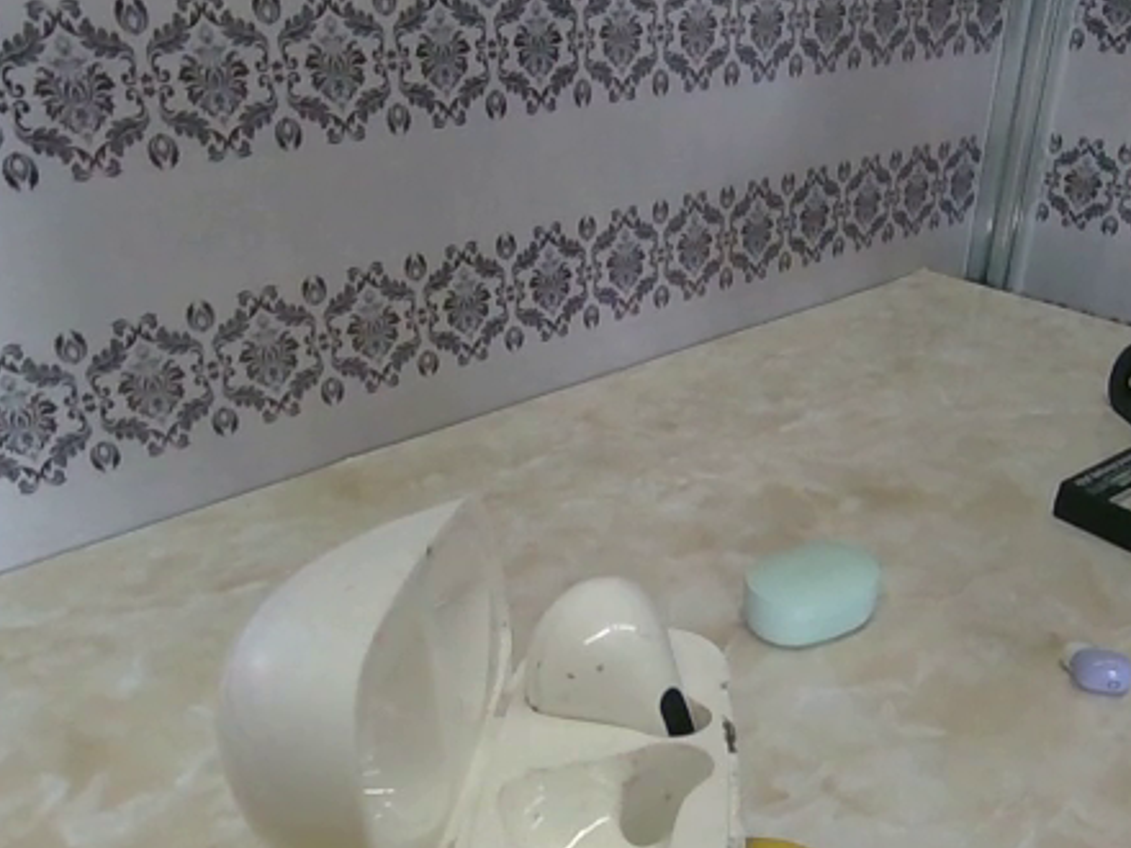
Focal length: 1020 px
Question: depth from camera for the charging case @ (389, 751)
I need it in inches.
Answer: about 2.6 inches

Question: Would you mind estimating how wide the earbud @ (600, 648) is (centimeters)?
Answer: about 1.3 centimeters

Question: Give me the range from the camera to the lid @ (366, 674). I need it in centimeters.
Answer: about 6.6 centimeters

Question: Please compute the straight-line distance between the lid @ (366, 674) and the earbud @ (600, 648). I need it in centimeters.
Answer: about 2.6 centimeters

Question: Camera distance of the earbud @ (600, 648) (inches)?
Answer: about 3.4 inches

